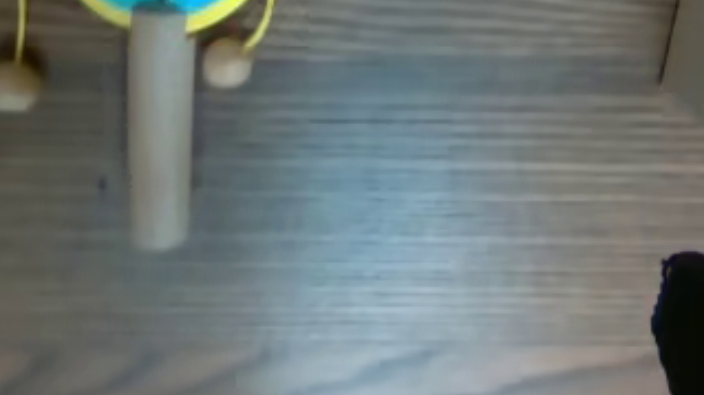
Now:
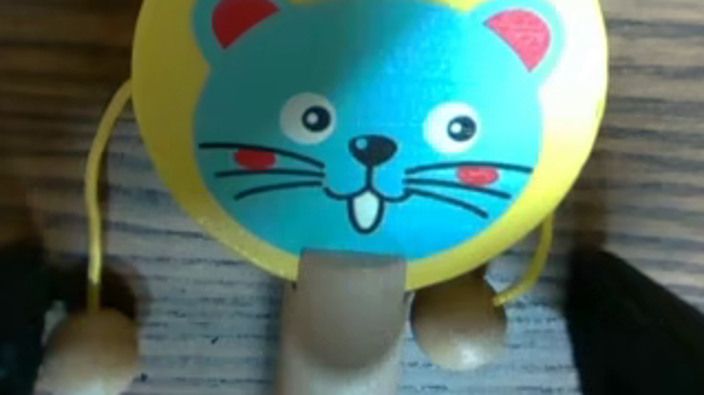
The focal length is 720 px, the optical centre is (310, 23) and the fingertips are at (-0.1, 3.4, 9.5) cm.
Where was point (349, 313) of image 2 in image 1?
[158, 40]
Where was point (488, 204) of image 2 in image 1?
out of view
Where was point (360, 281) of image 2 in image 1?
[163, 24]
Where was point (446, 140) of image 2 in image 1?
out of view
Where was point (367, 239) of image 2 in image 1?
[165, 2]
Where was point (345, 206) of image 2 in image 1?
out of view
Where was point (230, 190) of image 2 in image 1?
out of view
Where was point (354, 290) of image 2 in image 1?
[160, 29]
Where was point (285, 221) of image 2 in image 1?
out of view
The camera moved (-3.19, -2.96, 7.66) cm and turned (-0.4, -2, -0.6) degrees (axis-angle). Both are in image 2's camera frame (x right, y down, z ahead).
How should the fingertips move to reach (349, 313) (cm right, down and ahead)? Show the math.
In image 1: (158, 40)
Lens distortion: small
Corrected for the turn = (158, 40) rotated by (0.4, 2, 0.6) degrees = (184, 33)
Shift in y = 33 − 313 = -280 px
Pixels from centre = 33 − 23 = 10 px
Depth = (focal length × move down − pixels from centre × move ahead) ÷ shift = (720 × (-2.96) − 10 × 7.66) ÷ (-280) = (-2131.2 − 76.6) ÷ (-280) = -2207.8 ÷ (-280) = 7.9 cm
Right of the camera = (x − centre x) × depth ÷ focal length = (349 − 310) × 7.9 ÷ 720 = 0.4 cm
Down from the camera = (y − centre y) × depth ÷ focal length = (313 − 23) × 7.9 ÷ 720 = 3.2 cm
Offset = (right, down, depth) − fingertips = (0.4, 3.2, 7.9) − (-0.1, 3.4, 9.5) = (0.5, -0.2, -1.6) cm
Is that point where the fingertips would close? yes
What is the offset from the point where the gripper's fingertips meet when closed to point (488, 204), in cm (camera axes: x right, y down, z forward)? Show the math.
In image 1: out of view, so can't triangulate
Depth by eye ≈ 7.8 cm
Right of the camera = (x − centre x) × depth ÷ focal length = (488 − 310) × 7.8 ÷ 720 = 1.9 cm
Down from the camera = (y − centre y) × depth ÷ focal length = (204 − 23) × 7.8 ÷ 720 = 2.0 cm
Offset = (right, down, depth) − fingertips = (1.9, 2.0, 7.8) − (-0.1, 3.4, 9.5) = (2.0, -1.4, -1.7) cm
Is that point where the fingertips would close? no
